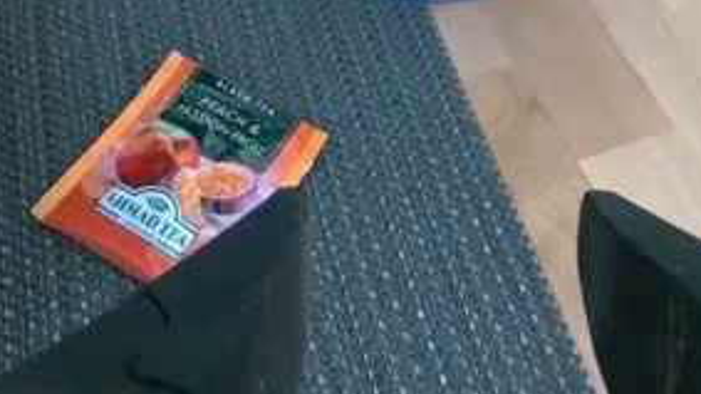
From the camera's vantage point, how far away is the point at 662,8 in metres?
0.34

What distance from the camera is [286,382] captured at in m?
0.09

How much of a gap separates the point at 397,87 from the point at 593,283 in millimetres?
213

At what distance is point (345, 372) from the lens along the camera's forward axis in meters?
0.25

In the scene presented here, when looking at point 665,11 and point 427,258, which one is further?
point 665,11

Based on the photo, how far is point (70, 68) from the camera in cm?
29.4

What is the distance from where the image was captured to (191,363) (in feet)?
0.21

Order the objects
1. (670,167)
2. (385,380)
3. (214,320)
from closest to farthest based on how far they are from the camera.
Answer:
(214,320)
(385,380)
(670,167)

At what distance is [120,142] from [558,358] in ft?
0.53

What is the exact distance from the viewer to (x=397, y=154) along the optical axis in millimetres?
289

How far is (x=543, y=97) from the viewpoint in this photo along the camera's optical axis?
12.31 inches

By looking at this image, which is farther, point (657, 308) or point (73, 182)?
point (73, 182)

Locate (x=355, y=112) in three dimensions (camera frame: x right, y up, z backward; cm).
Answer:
(0.2, 3.2, -29.8)

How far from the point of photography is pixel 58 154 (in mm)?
277

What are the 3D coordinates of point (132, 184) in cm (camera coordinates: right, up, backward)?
(-7.2, 0.5, -27.0)

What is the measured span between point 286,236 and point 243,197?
0.19m

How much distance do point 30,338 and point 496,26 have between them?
0.687 ft

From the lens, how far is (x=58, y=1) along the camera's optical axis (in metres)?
0.31

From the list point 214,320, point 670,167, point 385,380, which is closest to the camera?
point 214,320

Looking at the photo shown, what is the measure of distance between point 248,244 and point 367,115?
0.21 metres

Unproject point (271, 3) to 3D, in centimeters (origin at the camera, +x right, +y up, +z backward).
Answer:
(-3.2, 7.9, -32.2)

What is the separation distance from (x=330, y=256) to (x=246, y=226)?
176 mm

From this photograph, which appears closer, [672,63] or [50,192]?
[50,192]
